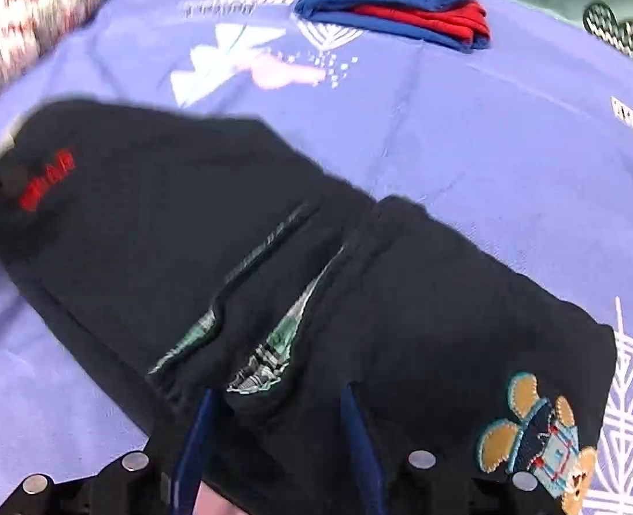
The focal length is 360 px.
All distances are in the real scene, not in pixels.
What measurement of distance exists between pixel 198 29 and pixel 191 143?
0.28 metres

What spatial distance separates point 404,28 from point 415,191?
9.81 inches

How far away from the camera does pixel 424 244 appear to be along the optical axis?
161 millimetres

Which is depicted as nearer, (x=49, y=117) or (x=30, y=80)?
(x=49, y=117)

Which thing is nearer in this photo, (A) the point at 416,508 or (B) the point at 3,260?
(A) the point at 416,508

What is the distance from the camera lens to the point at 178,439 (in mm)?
77

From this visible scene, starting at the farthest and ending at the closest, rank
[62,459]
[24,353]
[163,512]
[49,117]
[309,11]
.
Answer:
1. [309,11]
2. [49,117]
3. [24,353]
4. [62,459]
5. [163,512]

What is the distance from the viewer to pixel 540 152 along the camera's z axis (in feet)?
0.86

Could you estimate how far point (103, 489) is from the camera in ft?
0.18

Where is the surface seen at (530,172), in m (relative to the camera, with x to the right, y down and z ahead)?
(0.174, -0.074, 0.247)

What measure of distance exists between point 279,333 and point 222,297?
0.03 meters

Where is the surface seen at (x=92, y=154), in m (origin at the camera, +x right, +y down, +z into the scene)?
(-0.155, -0.079, 0.209)

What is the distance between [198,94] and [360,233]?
0.23 metres

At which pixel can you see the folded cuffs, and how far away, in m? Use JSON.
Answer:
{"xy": [268, 354], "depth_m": 0.133}

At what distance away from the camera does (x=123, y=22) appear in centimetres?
41.8

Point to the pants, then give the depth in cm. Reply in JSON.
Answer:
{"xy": [228, 249], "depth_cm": 16.4}

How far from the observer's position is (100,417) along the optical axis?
128 mm

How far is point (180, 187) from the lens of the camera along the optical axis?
191 mm

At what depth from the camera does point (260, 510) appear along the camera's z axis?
10.3 cm
